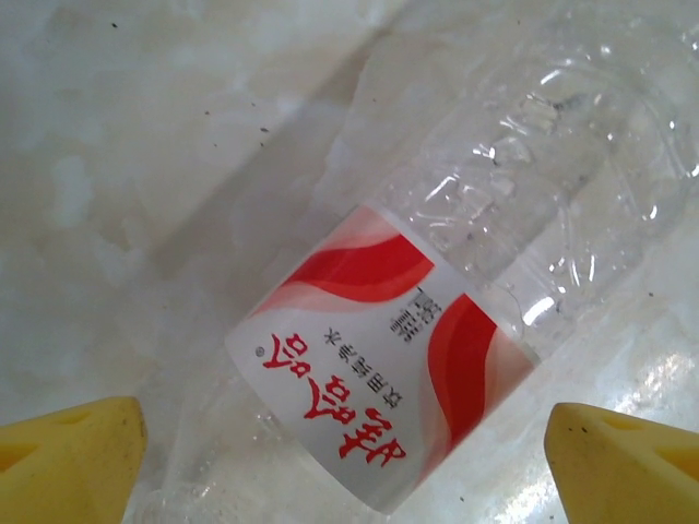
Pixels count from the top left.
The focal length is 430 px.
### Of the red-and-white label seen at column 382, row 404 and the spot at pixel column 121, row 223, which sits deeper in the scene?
the spot at pixel column 121, row 223

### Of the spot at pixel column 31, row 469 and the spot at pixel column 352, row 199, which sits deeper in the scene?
the spot at pixel column 352, row 199

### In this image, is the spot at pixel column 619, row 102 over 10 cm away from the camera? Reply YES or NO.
YES

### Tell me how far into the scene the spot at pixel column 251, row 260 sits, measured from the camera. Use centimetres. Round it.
15 cm

